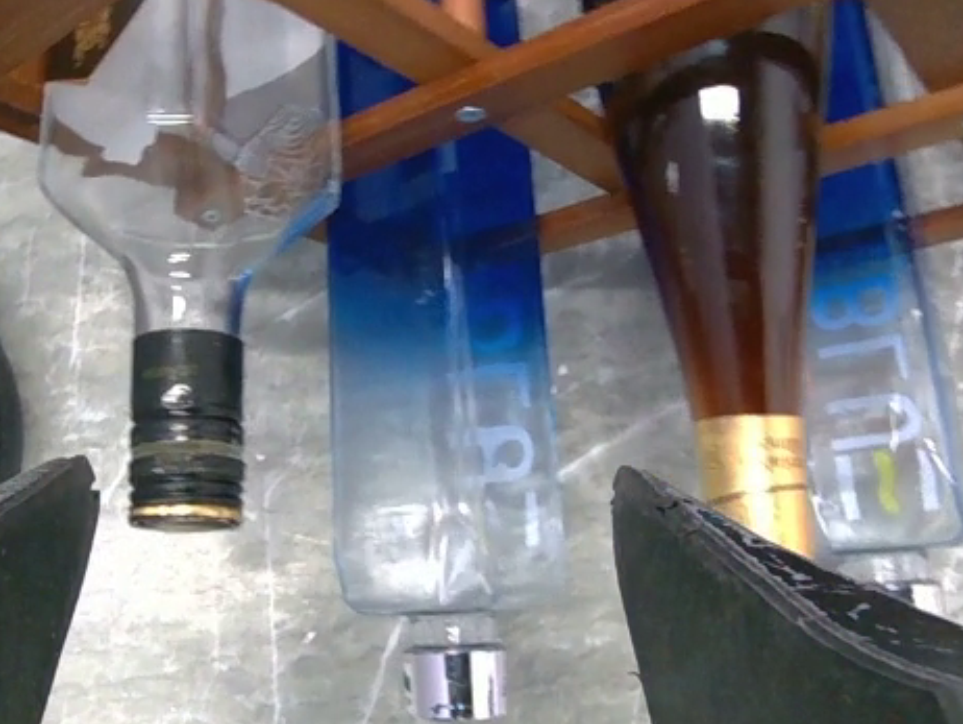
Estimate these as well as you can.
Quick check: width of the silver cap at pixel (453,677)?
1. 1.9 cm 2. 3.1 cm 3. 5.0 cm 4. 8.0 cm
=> 2. 3.1 cm
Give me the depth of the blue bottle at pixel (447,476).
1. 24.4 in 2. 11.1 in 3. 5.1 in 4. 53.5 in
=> 2. 11.1 in
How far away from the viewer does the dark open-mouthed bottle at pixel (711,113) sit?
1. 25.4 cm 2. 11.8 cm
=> 1. 25.4 cm
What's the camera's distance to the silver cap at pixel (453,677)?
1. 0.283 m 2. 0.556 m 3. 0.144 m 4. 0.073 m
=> 1. 0.283 m
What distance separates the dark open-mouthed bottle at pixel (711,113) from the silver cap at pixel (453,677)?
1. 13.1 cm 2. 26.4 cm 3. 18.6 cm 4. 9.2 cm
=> 3. 18.6 cm
